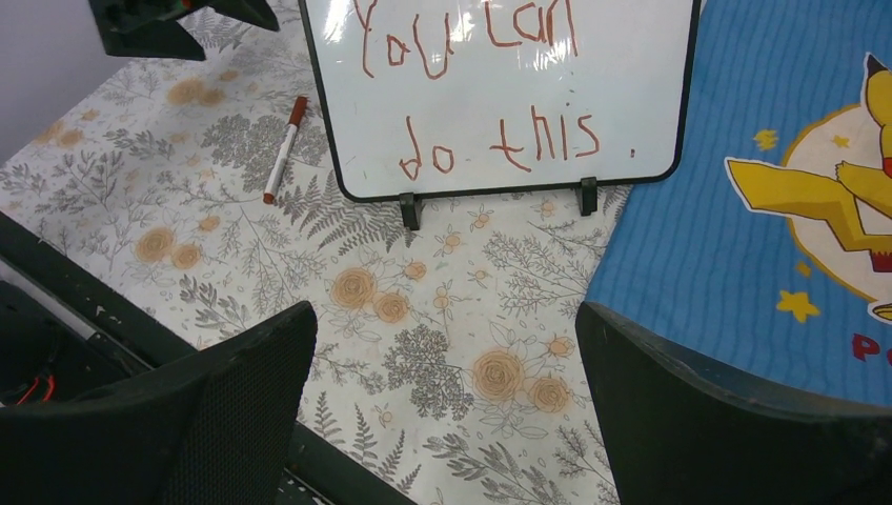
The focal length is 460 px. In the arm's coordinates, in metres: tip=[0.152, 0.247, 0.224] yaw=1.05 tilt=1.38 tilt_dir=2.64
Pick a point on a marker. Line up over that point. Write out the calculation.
Marker: pixel (299, 109)
Where the gripper would land: (483, 423)
Offset right in the picture ≈ -0.192 m
Offset up in the picture ≈ 0.335 m
Picture right, in the arm's axes = (cos(yaw), sin(yaw)) = (cos(1.05), sin(1.05)) = (0.498, 0.867)
Picture up, in the arm's axes = (-sin(yaw), cos(yaw)) = (-0.867, 0.498)
Move = offset right · picture right + offset up · picture up = -0.192 · (0.498, 0.867) + 0.335 · (-0.867, 0.498) = (-0.386, 0.000) m
Target = tip + move = (0.152, 0.247) + (-0.386, 0.000) = (-0.234, 0.247) m
Length of the move = √((-0.386)² + 0.000²) = 0.386 m
Lined up before moving (within 0.02 m)? 0.386 ≥ 0.02, so no
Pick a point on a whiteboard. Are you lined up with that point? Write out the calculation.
Whiteboard: pixel (490, 95)
Where the gripper would land: (483, 423)
Offset right in the picture ≈ 0.020 m
Offset up in the picture ≈ 0.236 m
Picture right, in the arm's axes = (cos(yaw), sin(yaw)) = (cos(1.05), sin(1.05)) = (0.498, 0.867)
Picture up, in the arm's axes = (-sin(yaw), cos(yaw)) = (-0.867, 0.498)
Move = offset right · picture right + offset up · picture up = 0.020 · (0.498, 0.867) + 0.236 · (-0.867, 0.498) = (-0.195, 0.135) m
Target = tip + move = (0.152, 0.247) + (-0.195, 0.135) = (-0.043, 0.382) m
Length of the move = √((-0.195)² + 0.135²) = 0.237 m
Lined up (within 0.02 m)? 0.237 ≥ 0.02, so no
